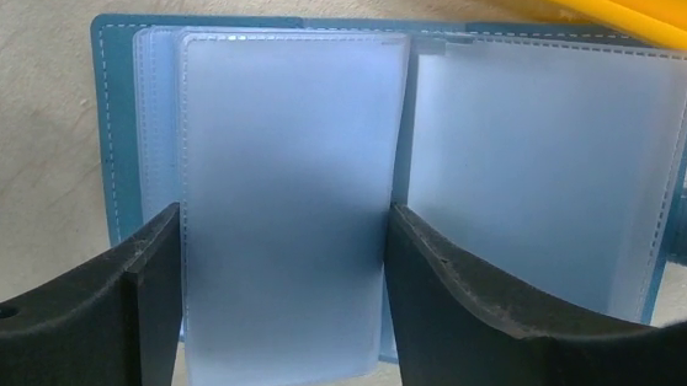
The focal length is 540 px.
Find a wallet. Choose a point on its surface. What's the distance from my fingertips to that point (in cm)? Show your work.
Where the fingertips would meet: pixel (287, 214), depth ≈ 15.0 cm
Wallet: pixel (285, 123), depth ≈ 12.8 cm
Forward = object depth − fingertip depth = 12.8 − 15.0 = -2.2 cm
Right of the fingertips ≈ 0.0 cm
Down from the fingertips ≈ -2.4 cm
Straight-line distance = √(forward² + right² + down²) = √((-2.2)² + 0.0² + (-2.4)²) = 3.3 cm
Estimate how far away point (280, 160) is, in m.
0.130
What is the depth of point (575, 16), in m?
0.135
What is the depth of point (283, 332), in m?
0.142
